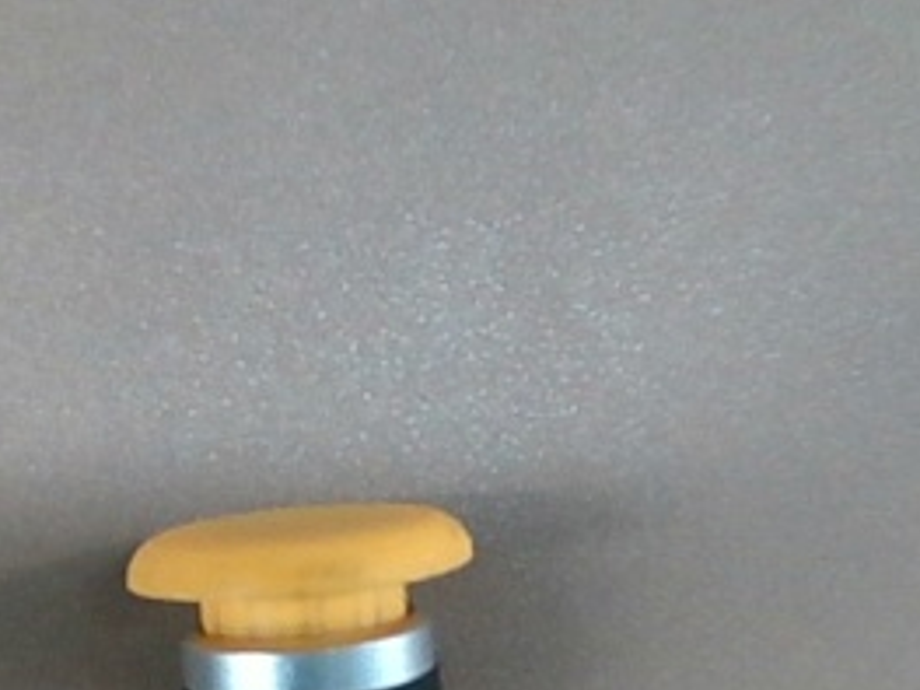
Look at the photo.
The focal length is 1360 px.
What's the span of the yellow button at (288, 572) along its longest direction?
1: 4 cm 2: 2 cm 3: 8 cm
1
